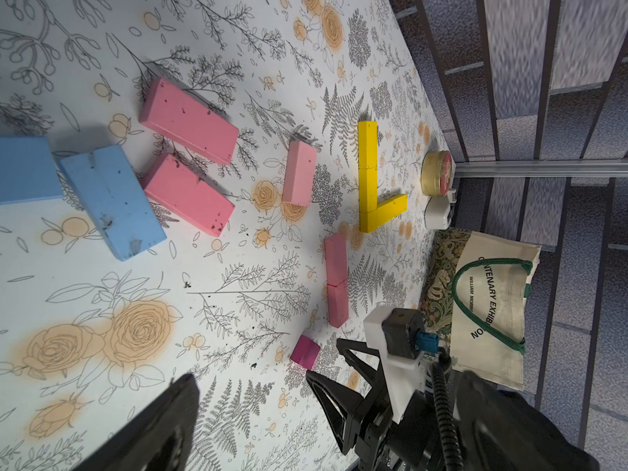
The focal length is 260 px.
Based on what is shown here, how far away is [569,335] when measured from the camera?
623 mm

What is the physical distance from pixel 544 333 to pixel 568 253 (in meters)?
0.203

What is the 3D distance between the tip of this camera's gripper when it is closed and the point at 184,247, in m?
0.157

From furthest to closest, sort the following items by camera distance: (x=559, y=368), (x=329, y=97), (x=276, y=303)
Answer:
(x=559, y=368)
(x=329, y=97)
(x=276, y=303)

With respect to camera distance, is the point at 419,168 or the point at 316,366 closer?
the point at 316,366

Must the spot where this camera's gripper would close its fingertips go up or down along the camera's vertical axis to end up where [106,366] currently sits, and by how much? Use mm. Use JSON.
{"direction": "down", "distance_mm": 30}

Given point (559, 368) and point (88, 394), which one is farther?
point (559, 368)

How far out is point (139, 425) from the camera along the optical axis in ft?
0.236

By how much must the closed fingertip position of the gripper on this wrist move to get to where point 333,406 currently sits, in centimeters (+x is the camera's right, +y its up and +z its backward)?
(1.7, -11.9, -18.6)

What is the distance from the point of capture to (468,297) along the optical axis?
0.607m

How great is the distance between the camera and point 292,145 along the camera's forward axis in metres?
0.270

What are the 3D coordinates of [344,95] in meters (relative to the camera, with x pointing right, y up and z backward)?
(0.040, 0.167, -0.334)

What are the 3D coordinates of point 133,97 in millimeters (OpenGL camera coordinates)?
(-114, 82, -171)

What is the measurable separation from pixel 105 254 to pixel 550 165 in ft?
3.190

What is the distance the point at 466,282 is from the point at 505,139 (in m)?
0.379

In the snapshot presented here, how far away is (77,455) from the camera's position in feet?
0.569

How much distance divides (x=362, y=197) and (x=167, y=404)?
342 mm

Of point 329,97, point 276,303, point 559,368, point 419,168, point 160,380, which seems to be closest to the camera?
point 160,380

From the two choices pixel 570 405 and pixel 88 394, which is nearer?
pixel 88 394

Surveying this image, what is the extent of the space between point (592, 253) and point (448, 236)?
341 mm

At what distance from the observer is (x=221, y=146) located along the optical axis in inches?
8.02

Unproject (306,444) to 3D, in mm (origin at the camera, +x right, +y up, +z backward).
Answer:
(-10, -271, -369)

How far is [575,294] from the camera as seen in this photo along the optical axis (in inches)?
24.88

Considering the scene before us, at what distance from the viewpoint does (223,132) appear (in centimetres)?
20.3

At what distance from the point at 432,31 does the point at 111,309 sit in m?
0.583

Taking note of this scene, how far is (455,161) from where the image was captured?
844 mm

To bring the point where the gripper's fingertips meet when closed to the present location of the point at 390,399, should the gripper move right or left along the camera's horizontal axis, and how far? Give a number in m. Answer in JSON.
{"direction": "right", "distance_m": 0.071}
